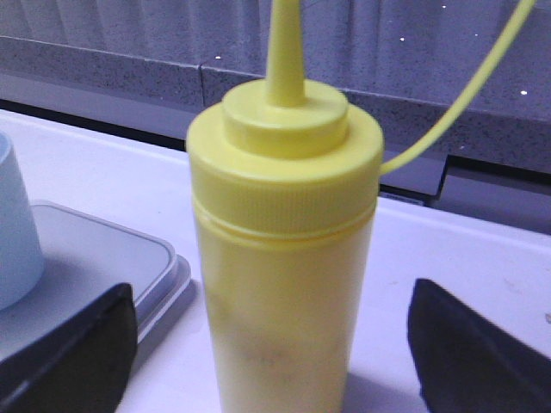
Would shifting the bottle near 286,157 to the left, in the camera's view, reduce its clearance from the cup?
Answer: yes
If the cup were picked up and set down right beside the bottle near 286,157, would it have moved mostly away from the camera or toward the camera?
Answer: toward the camera
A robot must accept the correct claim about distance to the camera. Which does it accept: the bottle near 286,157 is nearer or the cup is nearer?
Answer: the bottle is nearer
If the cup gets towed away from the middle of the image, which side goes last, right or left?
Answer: right
